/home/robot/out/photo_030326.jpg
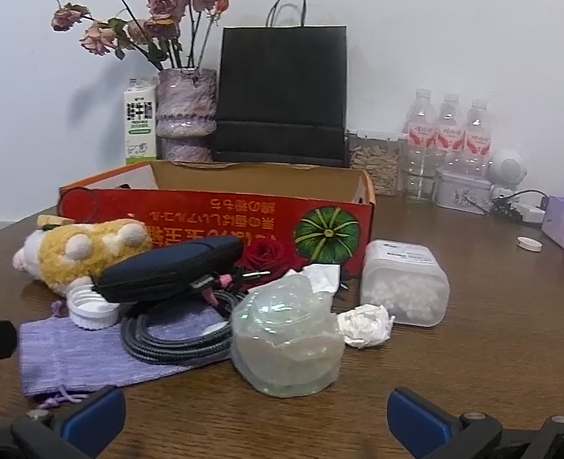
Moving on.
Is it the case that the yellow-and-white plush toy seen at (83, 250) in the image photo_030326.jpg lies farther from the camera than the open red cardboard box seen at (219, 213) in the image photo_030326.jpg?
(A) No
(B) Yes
(A) No
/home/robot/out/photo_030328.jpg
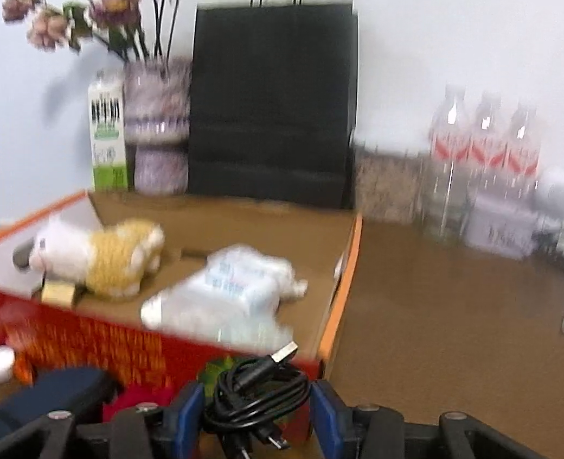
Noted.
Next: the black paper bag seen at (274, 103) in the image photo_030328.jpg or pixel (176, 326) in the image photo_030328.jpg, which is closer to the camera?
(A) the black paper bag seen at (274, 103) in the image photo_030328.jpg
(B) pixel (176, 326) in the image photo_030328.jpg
(B) pixel (176, 326) in the image photo_030328.jpg
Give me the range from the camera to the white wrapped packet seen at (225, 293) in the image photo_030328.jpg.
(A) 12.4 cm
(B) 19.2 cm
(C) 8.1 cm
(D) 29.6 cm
(D) 29.6 cm
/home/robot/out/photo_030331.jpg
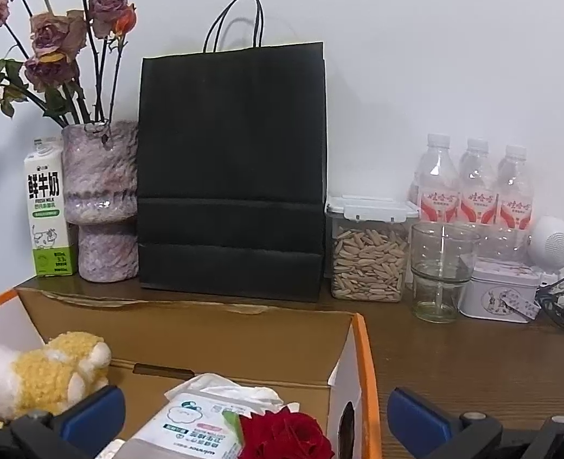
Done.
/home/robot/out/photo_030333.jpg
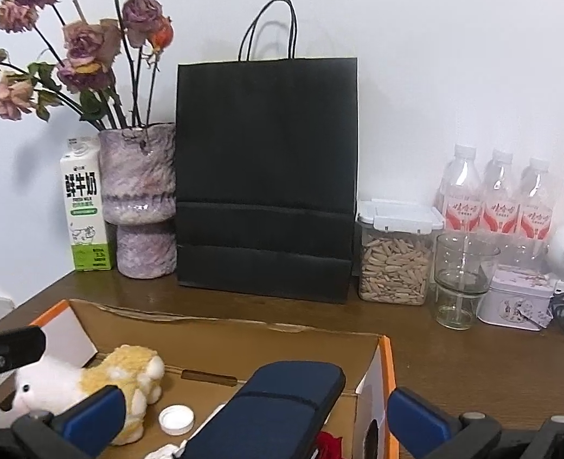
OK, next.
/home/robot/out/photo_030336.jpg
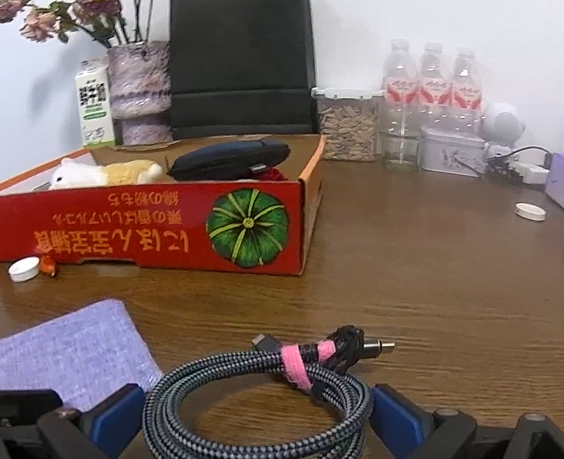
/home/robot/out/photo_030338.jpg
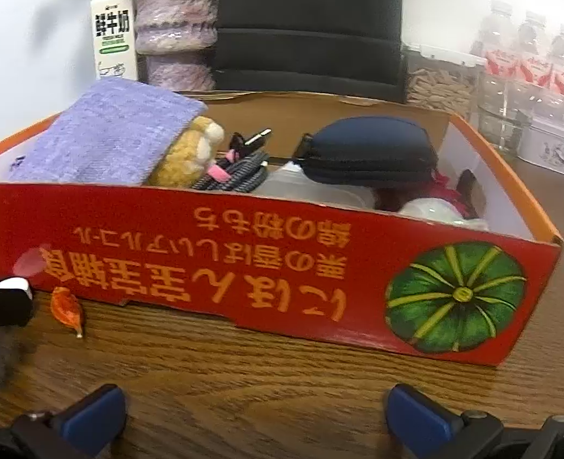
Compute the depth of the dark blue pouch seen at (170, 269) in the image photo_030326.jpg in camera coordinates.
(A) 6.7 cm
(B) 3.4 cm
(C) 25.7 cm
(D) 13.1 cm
(C) 25.7 cm
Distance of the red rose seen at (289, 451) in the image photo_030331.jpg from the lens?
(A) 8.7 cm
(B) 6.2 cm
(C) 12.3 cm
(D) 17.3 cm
(D) 17.3 cm
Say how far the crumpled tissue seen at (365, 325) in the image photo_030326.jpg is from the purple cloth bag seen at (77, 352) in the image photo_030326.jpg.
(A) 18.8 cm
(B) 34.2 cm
(A) 18.8 cm
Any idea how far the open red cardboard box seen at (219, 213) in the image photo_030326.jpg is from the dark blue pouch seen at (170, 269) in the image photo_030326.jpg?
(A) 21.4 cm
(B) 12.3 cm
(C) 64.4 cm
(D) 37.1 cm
(B) 12.3 cm
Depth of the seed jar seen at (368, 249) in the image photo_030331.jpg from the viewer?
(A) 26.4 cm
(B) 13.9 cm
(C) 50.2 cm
(C) 50.2 cm
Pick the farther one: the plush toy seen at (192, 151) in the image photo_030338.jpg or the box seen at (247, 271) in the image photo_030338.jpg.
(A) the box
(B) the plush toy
(B) the plush toy
